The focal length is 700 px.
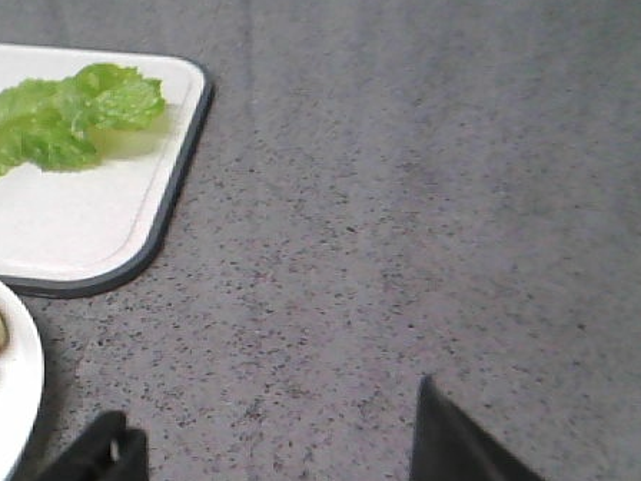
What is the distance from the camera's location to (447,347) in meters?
0.342

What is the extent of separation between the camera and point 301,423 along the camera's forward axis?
304 millimetres

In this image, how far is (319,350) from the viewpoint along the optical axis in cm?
33.5

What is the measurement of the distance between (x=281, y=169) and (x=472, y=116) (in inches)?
5.70

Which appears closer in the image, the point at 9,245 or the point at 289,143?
the point at 9,245

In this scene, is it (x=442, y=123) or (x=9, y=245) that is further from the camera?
(x=442, y=123)

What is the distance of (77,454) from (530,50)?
1.784 feet

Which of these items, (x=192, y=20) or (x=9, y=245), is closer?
(x=9, y=245)

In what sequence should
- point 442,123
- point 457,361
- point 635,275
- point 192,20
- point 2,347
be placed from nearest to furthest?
1. point 2,347
2. point 457,361
3. point 635,275
4. point 442,123
5. point 192,20

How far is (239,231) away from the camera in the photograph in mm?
395

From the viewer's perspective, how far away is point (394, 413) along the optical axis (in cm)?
31.2

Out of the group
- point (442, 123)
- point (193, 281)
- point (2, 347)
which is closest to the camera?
point (2, 347)

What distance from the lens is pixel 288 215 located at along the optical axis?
40.7 cm

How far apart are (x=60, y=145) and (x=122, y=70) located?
8.7 centimetres

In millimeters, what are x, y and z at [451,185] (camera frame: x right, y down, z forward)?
(79, -33, 437)

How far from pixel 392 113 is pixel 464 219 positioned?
0.114 metres

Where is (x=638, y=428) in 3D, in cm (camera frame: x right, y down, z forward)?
(13.6, 8.1, 31.6)

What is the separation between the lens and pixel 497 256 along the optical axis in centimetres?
39.2

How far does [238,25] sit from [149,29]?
0.072 m

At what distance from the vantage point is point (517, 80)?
1.753ft

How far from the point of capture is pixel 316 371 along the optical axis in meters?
0.326

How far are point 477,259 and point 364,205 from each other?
73 mm

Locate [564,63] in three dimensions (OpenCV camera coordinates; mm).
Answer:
(182, -132, 556)
